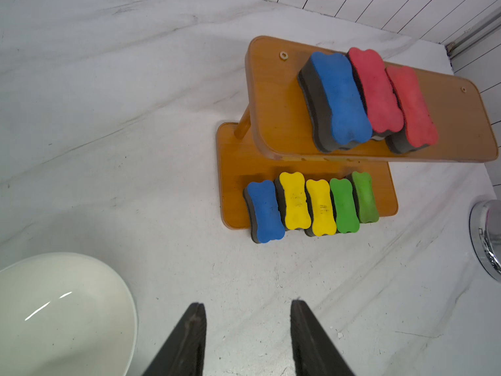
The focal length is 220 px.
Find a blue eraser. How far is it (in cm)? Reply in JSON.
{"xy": [267, 227], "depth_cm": 26.1}
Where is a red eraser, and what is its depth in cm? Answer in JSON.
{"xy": [385, 117], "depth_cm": 17.3}
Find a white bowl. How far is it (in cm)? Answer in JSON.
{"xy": [45, 322], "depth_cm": 20.5}
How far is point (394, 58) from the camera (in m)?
0.476
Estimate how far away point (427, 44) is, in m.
0.534
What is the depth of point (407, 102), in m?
0.186
